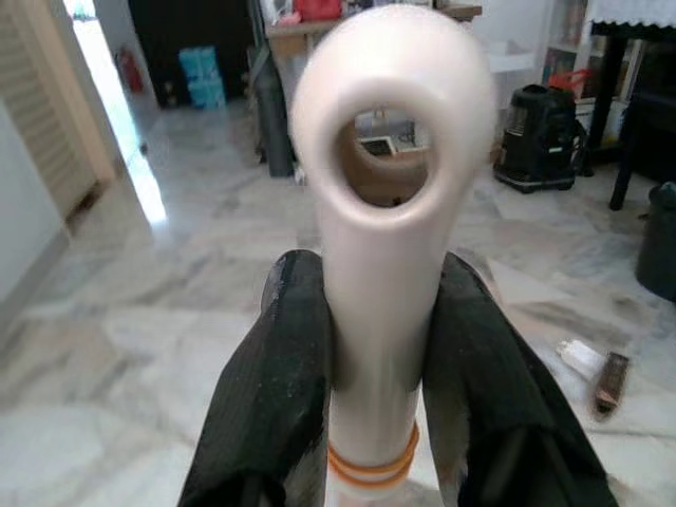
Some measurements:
Q1. What distance is there between the spot at 88,425 and the spot at 22,415 (millimeters)? No need to be exact. Leave out the unit.
A1. 180

Q2. At what distance from the camera does the spot at 640,412 appear (millimeters)? No need to be exact. Leave out the unit.
A2. 890

Q3. Please identify which of the spot at 115,394 and the spot at 427,259 is nearest the camera.
A3. spot at 427,259

Q4. Is the spot at 88,425 more distant from the camera than 600 mm? Return a boolean.
A4. true

Q5. Which has the lower depth value, the spot at 381,357 or the spot at 22,415?
A5. spot at 381,357

